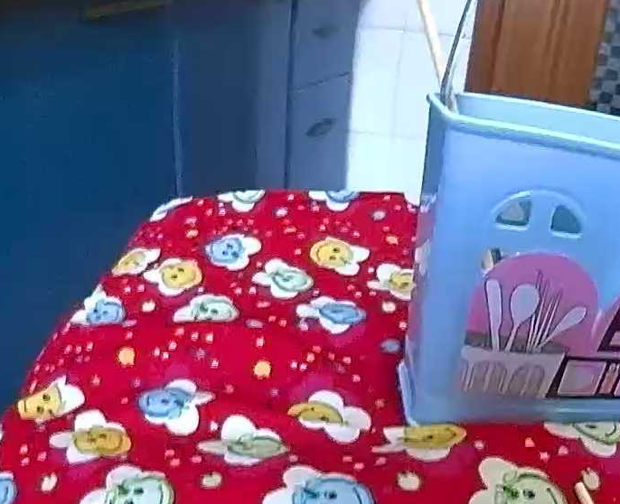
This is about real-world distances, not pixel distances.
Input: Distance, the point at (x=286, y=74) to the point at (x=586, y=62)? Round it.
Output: 70 centimeters.
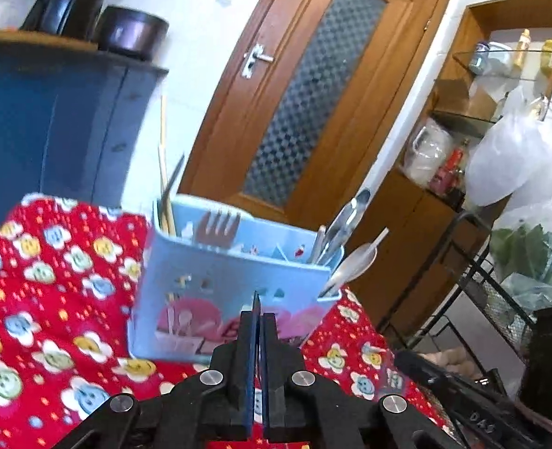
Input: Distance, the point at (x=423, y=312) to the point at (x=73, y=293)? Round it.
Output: 91 centimeters.
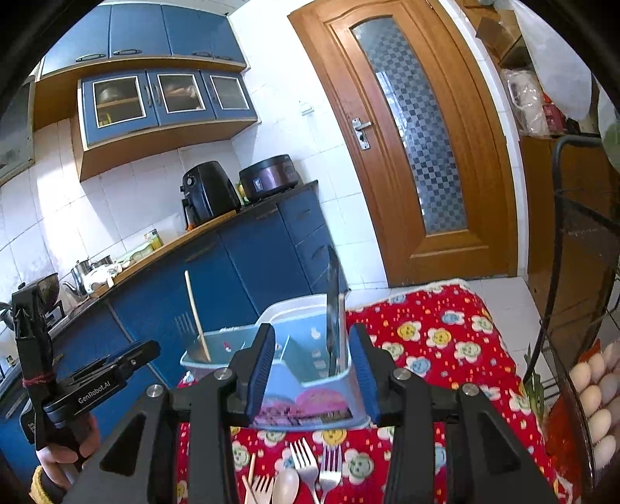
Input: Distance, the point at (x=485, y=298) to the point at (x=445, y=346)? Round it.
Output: 107 centimeters.
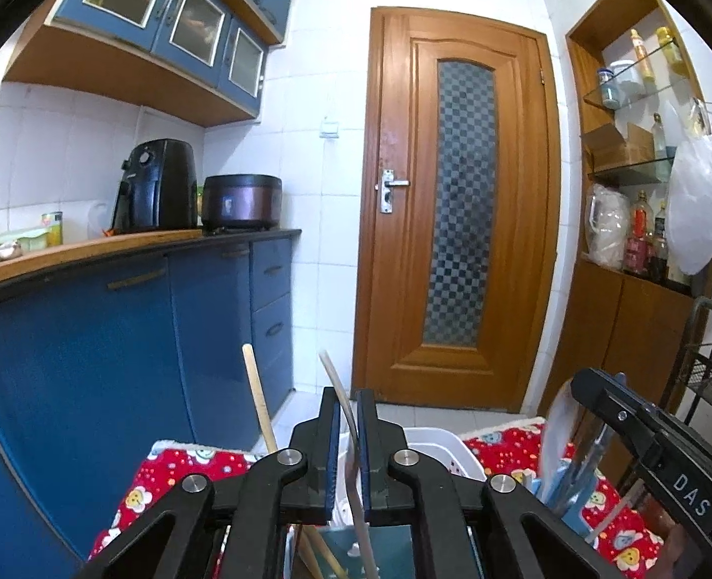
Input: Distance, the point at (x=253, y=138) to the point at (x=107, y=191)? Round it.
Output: 71 centimeters.
